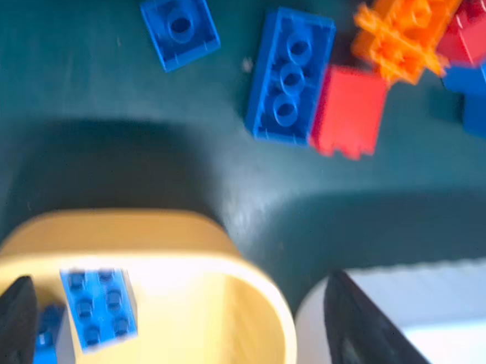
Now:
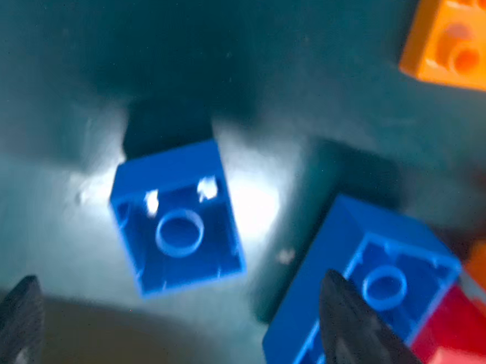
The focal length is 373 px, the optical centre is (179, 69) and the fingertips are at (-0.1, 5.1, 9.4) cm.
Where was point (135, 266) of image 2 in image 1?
[159, 49]
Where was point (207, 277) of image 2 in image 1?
[199, 50]
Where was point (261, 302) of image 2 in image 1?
[239, 101]
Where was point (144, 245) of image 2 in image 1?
[163, 38]
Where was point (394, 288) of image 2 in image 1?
[304, 48]
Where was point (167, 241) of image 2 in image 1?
[175, 33]
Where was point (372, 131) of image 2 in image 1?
out of view
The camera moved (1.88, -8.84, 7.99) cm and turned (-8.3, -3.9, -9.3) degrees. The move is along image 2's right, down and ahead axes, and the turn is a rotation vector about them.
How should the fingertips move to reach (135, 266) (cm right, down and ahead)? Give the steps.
Match in image 1: (159, 49)
Lens distortion: small
With the camera's turn undone = (159, 49) rotated by (8.3, 3.9, 9.3) degrees = (192, -7)
Disparity in y = -7 - 266 = -273 px
Pixels from centre = -7 - 69 = -76 px
Depth = (focal length × move down - pixels from centre × move ahead) / disparity = (373 × (-8.84) - (-76) × 7.99) / (-273) = (-3297.32 - (-607.24)) / (-273) = -2690.08 / (-273) = 9.9 cm
Right of the camera ≈ -1.1 cm
Down from the camera ≈ 4.8 cm
Offset = (right, down, depth) - fingertips = (-1.1, 4.8, 9.9) - (-0.1, 5.1, 9.4) = (-1.0, -0.3, 0.5) cm
Would the fingertips close on that exact spot? maybe
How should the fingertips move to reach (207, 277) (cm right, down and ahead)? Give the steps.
Match in image 1: (199, 50)
Lens distortion: small
With the camera's turn undone = (199, 50) rotated by (8.3, 3.9, 9.3) degrees = (232, 1)
Disparity in y = 1 - 277 = -276 px
Pixels from centre = 1 - 69 = -68 px
Depth = (focal length × move down - pixels from centre × move ahead) / disparity = (373 × (-8.84) - (-68) × 7.99) / (-276) = (-3297.32 - (-543.32)) / (-276) = -2754 / (-276) = 10.0 cm
Right of the camera ≈ 0.8 cm
Down from the camera ≈ 5.2 cm
Offset = (right, down, depth) - fingertips = (0.8, 5.2, 10.0) - (-0.1, 5.1, 9.4) = (0.9, 0.1, 0.6) cm
Would the fingertips close on that exact spot? yes
